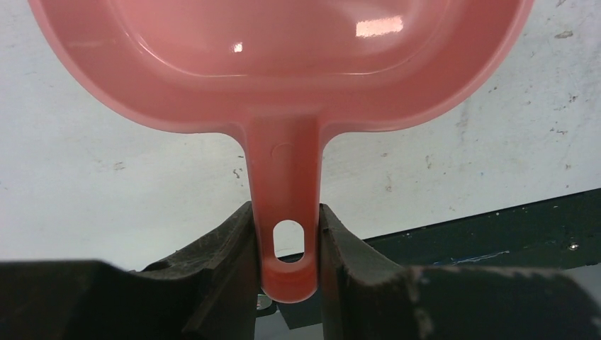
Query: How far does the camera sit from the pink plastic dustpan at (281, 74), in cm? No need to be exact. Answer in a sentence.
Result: From where the picture was taken, the pink plastic dustpan at (281, 74) is about 12 centimetres away.
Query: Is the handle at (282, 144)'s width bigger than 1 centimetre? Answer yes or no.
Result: yes
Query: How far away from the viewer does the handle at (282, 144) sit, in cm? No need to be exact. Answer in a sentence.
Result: From the viewpoint of this photo, the handle at (282, 144) is 10 centimetres away.
